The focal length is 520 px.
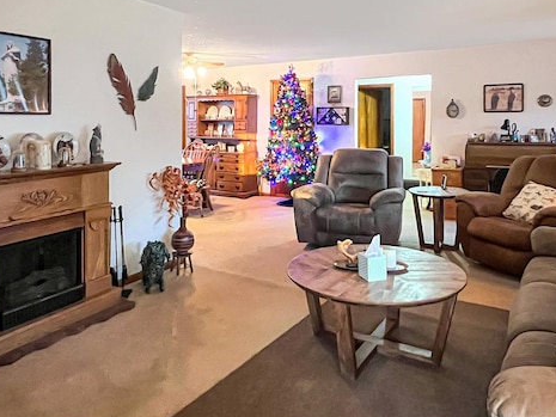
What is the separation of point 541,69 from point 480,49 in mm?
810

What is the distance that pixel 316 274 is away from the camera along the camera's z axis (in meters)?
2.96

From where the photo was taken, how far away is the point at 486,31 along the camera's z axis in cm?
596

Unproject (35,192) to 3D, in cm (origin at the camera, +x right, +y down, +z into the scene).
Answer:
(-152, -10, 320)

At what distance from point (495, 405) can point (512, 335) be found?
98 centimetres

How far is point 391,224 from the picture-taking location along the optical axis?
5.21 meters

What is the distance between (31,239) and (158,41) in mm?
2109

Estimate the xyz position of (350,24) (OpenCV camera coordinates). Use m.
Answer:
(0.74, -1.88, 5.41)

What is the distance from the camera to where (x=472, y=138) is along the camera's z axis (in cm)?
722

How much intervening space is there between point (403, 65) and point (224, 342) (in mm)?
5814

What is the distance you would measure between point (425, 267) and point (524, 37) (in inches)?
184

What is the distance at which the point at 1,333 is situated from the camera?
9.78 ft

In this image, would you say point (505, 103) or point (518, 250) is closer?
point (518, 250)

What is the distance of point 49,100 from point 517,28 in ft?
16.0

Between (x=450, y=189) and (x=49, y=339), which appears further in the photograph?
(x=450, y=189)

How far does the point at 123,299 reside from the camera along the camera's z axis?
153 inches

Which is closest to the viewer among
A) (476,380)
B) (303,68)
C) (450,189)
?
(476,380)

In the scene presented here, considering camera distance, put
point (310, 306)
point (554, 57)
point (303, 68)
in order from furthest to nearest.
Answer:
point (303, 68)
point (554, 57)
point (310, 306)

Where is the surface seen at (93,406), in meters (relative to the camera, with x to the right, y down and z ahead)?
(-0.88, 0.95, 2.43)

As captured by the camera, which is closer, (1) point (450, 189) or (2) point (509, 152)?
(1) point (450, 189)

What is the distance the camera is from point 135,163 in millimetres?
4335

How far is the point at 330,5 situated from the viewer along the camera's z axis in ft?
14.9

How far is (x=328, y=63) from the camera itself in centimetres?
842
